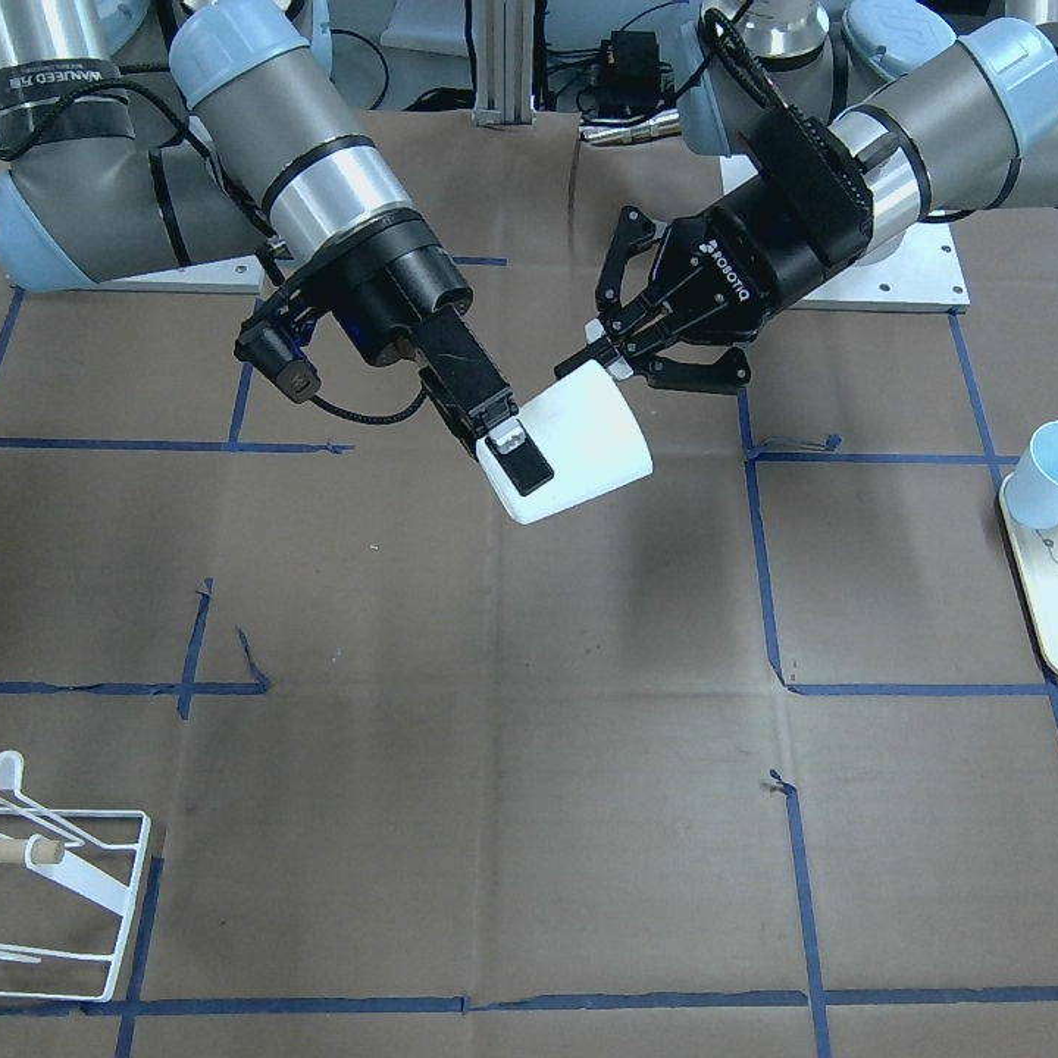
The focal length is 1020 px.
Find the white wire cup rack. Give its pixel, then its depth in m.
(65, 927), 0.746 m
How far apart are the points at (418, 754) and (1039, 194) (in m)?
0.617
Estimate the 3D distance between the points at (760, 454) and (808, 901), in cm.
41.2
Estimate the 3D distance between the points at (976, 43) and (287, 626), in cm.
66.1
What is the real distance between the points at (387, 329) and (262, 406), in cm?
46.3
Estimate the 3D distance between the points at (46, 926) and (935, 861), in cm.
66.9
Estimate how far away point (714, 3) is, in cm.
90.8
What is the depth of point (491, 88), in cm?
115.4
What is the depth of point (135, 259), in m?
0.659
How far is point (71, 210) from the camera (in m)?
0.632
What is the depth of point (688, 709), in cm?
85.2
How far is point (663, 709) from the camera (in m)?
0.851
